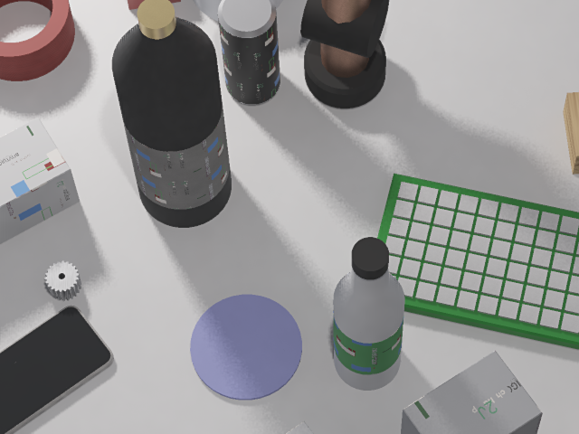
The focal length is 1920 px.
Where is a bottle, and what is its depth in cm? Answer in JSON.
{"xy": [173, 117], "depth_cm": 159.3}
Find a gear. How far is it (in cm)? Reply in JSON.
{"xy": [63, 280], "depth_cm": 174.4}
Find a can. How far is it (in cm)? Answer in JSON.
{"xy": [250, 49], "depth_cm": 174.3}
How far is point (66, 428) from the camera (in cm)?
170.7
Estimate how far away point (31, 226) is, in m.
1.790
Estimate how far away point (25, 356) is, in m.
1.728
